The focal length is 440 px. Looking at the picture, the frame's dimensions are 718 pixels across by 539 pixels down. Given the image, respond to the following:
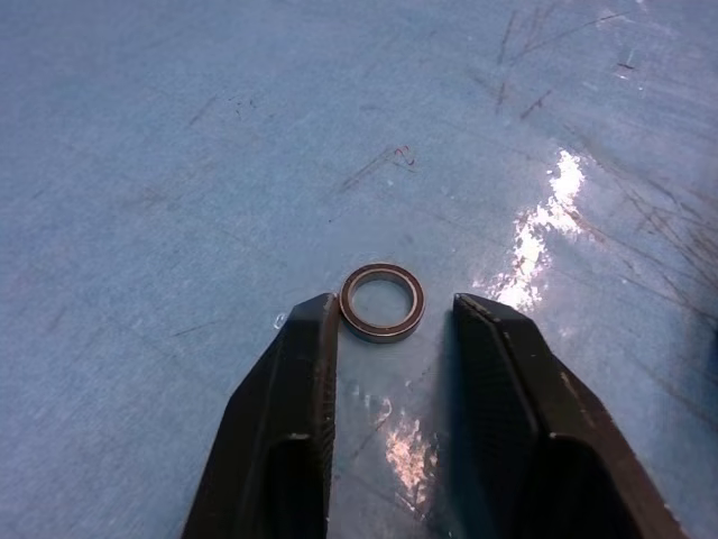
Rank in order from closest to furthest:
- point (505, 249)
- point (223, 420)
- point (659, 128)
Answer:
point (223, 420) → point (505, 249) → point (659, 128)

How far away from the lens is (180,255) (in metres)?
0.113

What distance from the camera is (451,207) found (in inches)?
4.92

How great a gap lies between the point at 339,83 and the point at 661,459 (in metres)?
0.142

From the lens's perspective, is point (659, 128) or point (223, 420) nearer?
point (223, 420)

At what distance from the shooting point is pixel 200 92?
0.151 meters

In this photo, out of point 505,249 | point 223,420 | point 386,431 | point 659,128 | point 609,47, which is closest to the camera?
point 223,420

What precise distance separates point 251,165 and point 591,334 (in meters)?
0.103

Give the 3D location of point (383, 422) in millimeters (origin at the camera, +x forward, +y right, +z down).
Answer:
(91, 5, 31)

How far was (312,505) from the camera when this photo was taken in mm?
64

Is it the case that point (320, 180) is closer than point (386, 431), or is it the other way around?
point (386, 431)

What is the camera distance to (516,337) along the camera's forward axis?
7.5cm

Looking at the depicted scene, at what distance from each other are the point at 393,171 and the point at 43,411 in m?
0.105

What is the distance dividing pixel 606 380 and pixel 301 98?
0.407ft

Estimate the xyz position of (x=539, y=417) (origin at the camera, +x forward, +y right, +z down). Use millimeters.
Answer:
(61, 25, 20)

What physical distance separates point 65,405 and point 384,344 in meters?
0.069

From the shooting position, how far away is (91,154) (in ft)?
0.436

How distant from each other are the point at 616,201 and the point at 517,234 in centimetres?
3.5

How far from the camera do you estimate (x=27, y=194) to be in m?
0.123

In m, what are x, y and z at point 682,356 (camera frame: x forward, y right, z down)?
(0.102, 0.076, 0.020)

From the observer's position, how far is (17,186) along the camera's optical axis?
12.5 cm

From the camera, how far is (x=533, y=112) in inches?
5.94
